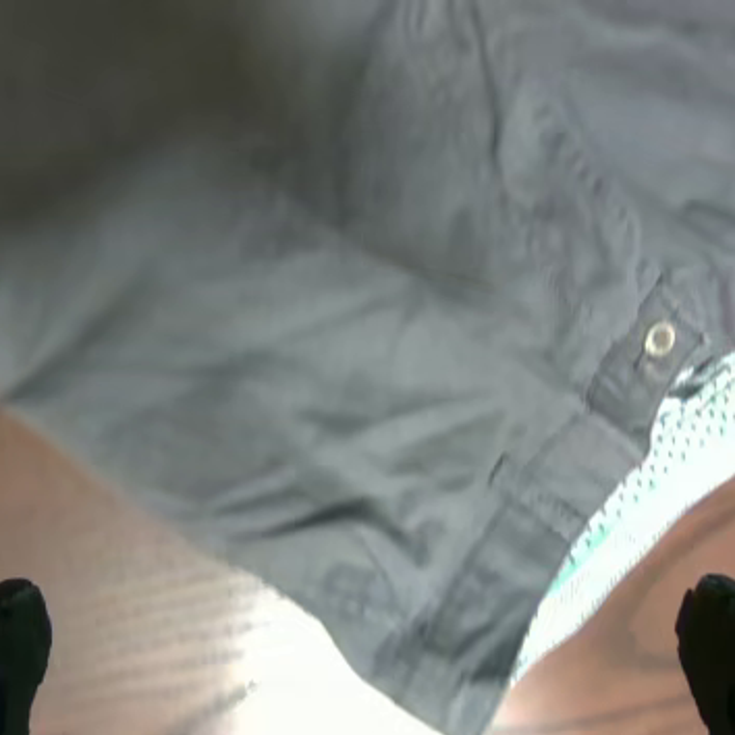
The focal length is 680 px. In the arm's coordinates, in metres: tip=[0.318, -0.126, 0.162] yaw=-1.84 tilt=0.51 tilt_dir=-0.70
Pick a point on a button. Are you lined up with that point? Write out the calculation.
Button: pixel (659, 343)
Going straight down, the gripper lands at: (265, 461)
Gap right in the picture: about 0.171 m
Gap up in the picture: about 0.049 m
Picture right, in the arm's axes = (cos(yaw), sin(yaw)) = (cos(-1.84), sin(-1.84)) = (-0.266, -0.964)
Picture up, in the arm's axes = (-sin(yaw), cos(yaw)) = (0.964, -0.266)
Move = gap right * picture right + gap up * picture up = 0.171 * (-0.266, -0.964) + 0.049 * (0.964, -0.266) = (0.002, -0.178) m
Target = tip + move = (0.318, -0.126) + (0.002, -0.178) = (0.320, -0.304) m
Length of the move = sqrt(0.002^2 + (-0.178)^2) = 0.178 m
Lined up (within 0.02 m)? 0.178 >= 0.02, so no
